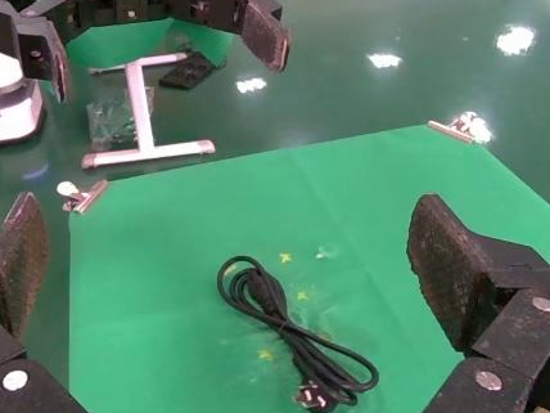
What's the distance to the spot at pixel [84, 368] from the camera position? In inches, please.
20.6 inches
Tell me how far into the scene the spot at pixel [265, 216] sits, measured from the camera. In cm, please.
73.1 centimeters
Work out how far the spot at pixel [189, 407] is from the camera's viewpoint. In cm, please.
50.4 centimeters
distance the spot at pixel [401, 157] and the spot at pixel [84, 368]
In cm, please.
55.4 centimeters
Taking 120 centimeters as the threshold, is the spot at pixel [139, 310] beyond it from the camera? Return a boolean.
False
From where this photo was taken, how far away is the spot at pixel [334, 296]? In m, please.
0.628 meters
